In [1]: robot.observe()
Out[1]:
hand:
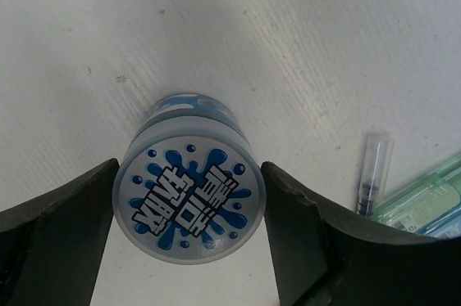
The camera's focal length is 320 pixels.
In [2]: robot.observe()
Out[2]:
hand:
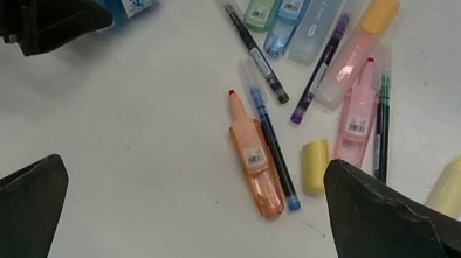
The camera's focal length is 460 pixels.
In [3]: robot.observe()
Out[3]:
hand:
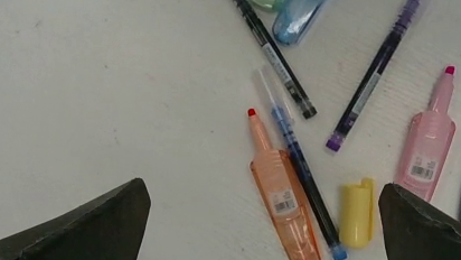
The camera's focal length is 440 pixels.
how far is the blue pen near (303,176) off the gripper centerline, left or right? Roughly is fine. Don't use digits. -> right two centimetres
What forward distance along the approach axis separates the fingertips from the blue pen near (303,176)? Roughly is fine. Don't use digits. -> nine centimetres
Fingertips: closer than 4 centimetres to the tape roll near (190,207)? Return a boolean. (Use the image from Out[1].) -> true
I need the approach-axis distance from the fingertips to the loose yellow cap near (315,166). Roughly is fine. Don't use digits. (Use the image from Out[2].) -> twelve centimetres
